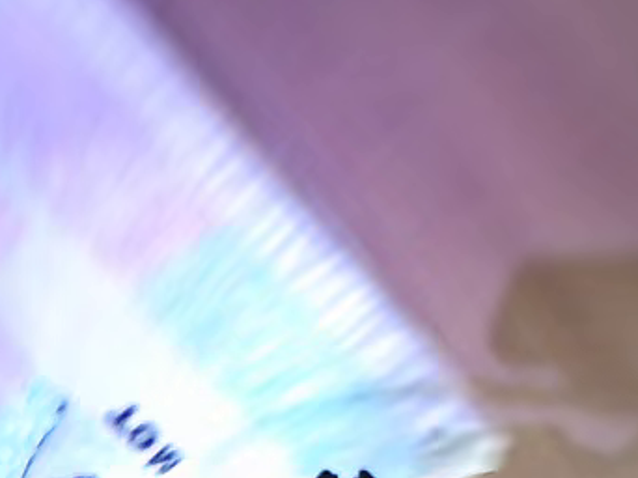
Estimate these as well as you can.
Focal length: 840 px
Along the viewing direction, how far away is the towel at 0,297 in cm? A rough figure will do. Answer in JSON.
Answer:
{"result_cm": 20}
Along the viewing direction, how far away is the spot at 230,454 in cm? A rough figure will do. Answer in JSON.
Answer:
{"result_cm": 19}
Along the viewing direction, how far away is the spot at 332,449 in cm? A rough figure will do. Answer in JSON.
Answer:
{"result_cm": 19}
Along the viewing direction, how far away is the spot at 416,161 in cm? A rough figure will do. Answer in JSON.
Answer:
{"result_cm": 20}
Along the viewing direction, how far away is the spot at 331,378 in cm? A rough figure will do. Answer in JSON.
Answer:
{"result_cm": 19}
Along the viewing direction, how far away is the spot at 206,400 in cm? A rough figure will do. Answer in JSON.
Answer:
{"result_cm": 19}
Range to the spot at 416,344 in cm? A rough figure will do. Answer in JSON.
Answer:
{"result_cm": 19}
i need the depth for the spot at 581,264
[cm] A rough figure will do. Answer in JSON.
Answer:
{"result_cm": 20}
